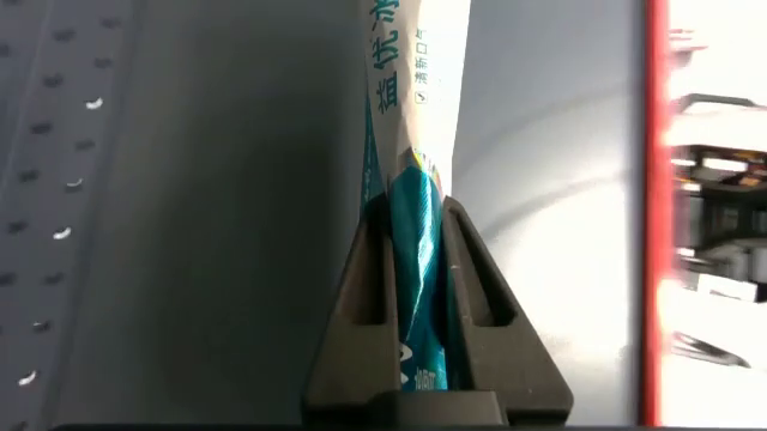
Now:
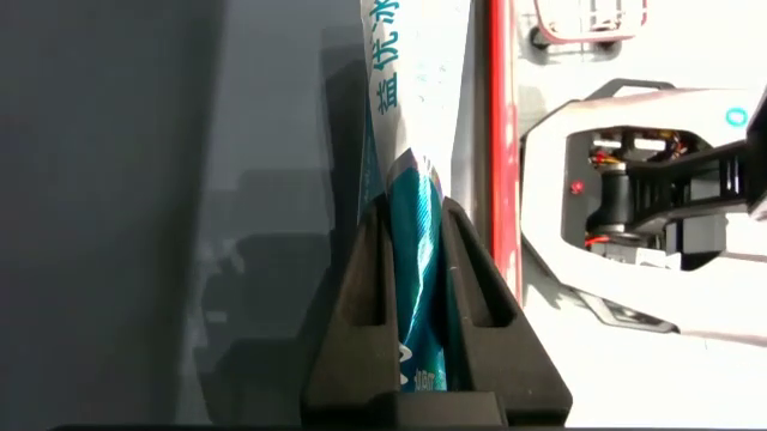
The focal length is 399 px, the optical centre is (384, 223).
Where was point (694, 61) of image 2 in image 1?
out of view
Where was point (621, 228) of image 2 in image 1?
[691, 252]
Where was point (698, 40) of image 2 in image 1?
out of view
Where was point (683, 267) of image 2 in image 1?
[758, 299]
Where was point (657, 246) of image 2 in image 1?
[726, 274]
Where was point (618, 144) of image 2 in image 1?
[692, 162]
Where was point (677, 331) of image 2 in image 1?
[745, 365]
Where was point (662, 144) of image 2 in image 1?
[741, 165]
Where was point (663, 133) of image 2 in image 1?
[741, 154]
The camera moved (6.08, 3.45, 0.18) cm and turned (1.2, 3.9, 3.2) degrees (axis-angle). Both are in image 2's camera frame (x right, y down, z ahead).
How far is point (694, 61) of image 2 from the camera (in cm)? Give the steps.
Match in image 1: out of view, so can't triangulate
Estimated depth ≈ 115.5 cm
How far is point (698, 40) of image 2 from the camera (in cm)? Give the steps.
Match in image 1: out of view, so can't triangulate
Estimated depth ≈ 116.4 cm
